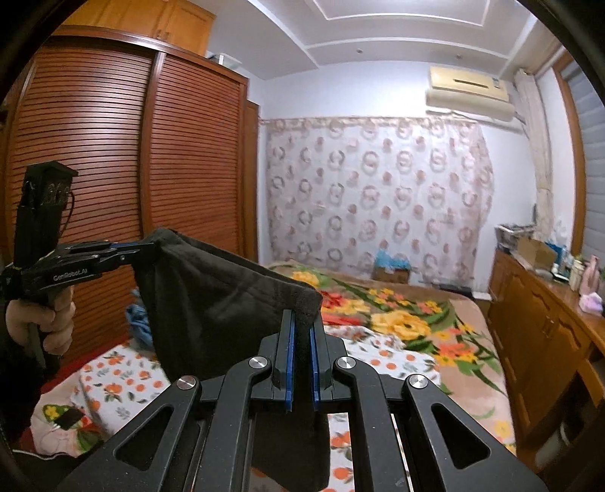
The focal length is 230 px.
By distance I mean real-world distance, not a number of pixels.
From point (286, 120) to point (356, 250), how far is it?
1550 mm

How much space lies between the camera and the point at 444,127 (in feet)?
5.178

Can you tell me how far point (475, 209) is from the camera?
1.633 m

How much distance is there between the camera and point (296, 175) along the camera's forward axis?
230.3 cm

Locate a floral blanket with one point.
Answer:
(416, 322)

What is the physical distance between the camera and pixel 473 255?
1719 mm

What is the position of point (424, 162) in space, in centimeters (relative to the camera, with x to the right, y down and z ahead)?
(112.1, -86.4, 177.0)

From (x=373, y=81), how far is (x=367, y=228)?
5.004 ft

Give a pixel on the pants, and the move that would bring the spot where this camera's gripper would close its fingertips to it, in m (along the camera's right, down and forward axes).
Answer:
(212, 303), offset (-0.060, -0.006, 0.020)

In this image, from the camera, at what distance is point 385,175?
1962mm

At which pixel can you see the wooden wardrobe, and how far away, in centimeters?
[114, 170], 65.3 centimeters

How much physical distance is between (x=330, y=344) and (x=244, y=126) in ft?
5.099

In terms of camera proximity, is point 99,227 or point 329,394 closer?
point 329,394

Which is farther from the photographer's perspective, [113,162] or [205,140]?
[205,140]

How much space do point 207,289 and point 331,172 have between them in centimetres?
221.2

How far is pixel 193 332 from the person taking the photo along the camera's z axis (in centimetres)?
14.8

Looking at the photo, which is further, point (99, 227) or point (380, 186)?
point (380, 186)

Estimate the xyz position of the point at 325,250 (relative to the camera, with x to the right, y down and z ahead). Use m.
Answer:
(0.263, -0.083, 2.380)

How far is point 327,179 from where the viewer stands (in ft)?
7.198

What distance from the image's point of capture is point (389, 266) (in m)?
1.977
